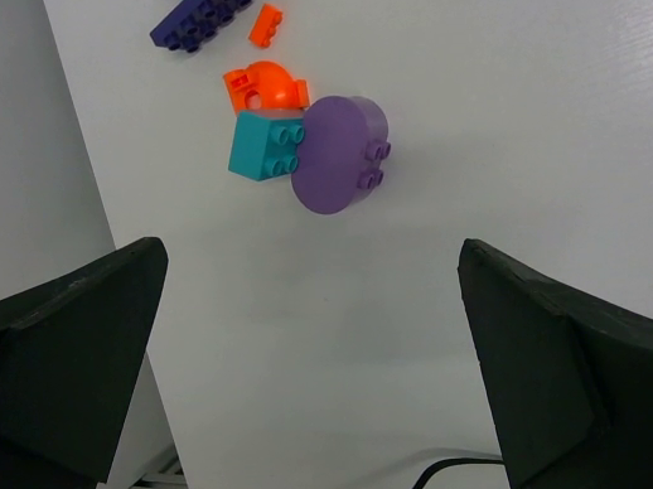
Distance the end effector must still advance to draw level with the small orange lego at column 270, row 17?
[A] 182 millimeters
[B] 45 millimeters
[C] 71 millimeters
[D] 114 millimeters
A
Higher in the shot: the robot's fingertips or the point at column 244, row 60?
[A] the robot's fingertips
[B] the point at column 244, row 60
B
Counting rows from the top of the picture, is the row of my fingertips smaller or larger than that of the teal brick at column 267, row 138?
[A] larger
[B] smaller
A
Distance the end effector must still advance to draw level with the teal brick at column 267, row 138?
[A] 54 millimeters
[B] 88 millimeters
B
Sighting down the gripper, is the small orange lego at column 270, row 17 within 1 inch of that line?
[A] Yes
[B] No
B
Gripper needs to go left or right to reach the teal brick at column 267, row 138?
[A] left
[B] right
A
